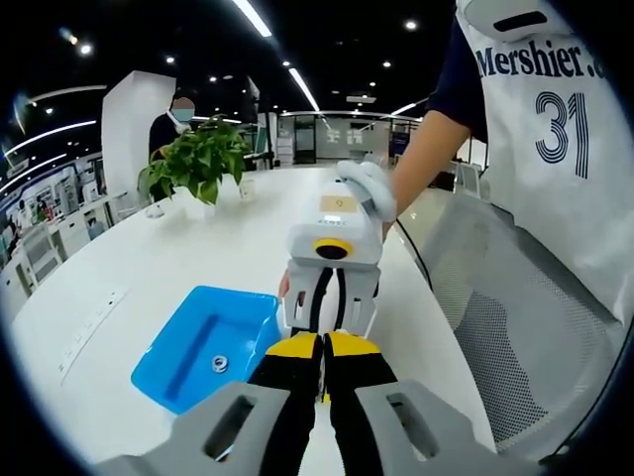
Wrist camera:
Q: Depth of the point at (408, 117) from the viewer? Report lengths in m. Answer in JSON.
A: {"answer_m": 4.774}
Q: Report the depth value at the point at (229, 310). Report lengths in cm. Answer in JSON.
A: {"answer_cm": 25.3}
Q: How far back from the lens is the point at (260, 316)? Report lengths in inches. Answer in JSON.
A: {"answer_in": 9.6}
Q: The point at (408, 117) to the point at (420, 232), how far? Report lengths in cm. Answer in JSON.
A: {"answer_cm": 443.1}
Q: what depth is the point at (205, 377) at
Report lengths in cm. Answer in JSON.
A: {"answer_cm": 17.2}
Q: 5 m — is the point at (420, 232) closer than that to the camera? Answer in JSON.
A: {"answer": true}
